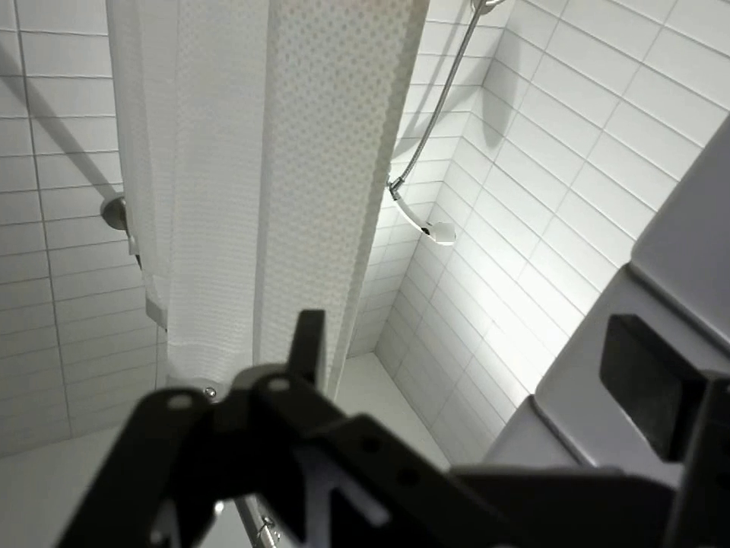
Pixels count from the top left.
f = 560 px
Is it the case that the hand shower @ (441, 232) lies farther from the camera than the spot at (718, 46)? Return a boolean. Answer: True
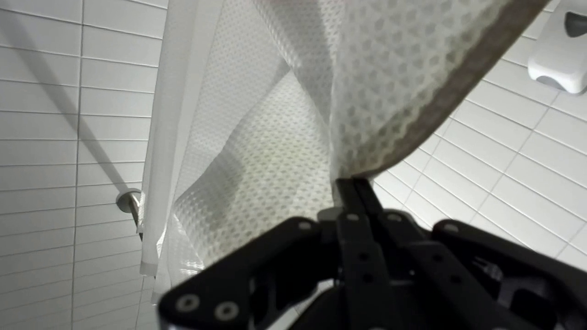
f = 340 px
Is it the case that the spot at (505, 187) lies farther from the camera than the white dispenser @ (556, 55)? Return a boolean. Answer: True
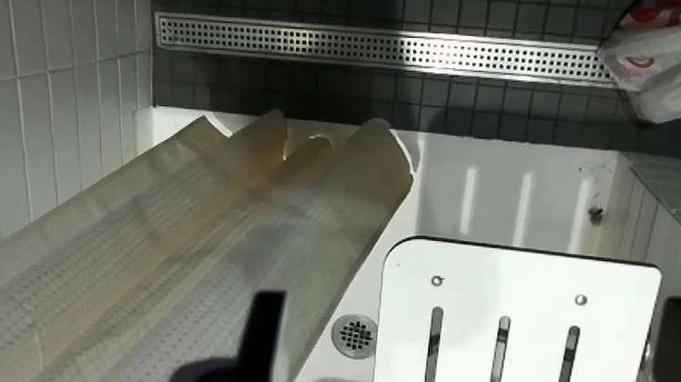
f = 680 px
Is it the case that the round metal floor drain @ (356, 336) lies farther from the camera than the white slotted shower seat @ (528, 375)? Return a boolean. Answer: True
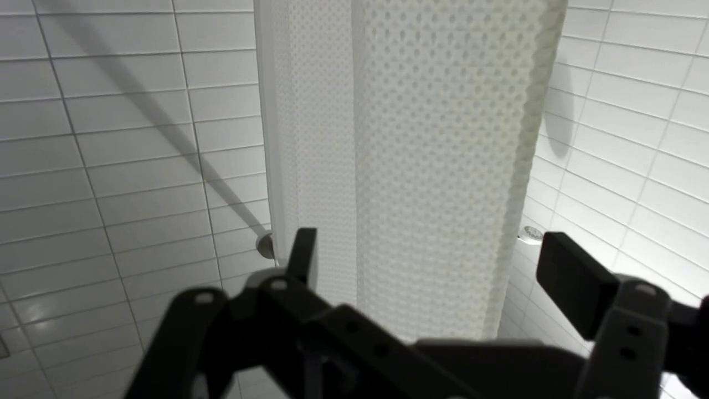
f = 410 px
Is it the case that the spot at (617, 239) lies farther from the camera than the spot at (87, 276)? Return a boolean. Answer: True
